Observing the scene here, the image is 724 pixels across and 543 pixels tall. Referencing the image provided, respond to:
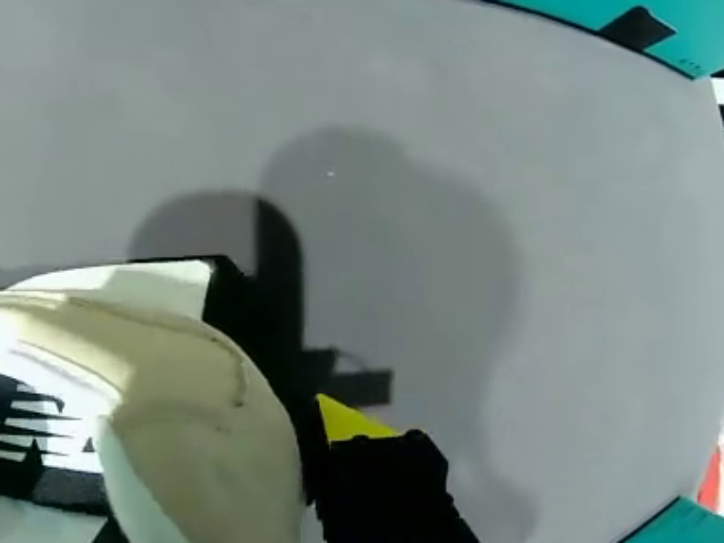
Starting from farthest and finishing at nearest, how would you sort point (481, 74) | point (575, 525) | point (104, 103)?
point (575, 525) > point (481, 74) > point (104, 103)

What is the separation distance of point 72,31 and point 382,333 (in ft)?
0.677

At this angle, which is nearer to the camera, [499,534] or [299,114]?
[299,114]

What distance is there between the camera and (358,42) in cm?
16.5

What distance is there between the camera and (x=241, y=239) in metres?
0.155

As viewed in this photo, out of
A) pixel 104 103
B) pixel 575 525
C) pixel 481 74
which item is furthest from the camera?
pixel 575 525

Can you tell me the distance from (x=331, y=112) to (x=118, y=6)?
0.120 meters

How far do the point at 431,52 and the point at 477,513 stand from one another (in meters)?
0.242

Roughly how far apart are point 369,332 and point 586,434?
0.165 meters

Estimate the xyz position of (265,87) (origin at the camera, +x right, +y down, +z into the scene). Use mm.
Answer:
(-39, -78, 155)

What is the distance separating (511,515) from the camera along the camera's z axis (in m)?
0.197

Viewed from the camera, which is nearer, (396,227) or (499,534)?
(396,227)

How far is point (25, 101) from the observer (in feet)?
0.411

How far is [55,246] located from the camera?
0.134 metres

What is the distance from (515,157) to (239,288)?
0.477ft

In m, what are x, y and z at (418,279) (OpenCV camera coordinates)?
(0.025, 0.003, 0.174)

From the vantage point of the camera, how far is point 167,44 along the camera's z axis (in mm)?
143

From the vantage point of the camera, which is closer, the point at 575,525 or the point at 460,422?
the point at 460,422

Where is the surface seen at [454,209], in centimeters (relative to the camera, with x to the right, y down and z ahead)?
(4.3, -2.8, 17.8)

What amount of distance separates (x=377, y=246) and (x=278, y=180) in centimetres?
4.9

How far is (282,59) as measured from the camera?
0.512 ft

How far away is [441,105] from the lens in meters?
0.175

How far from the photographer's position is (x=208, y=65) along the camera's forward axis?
14.8cm
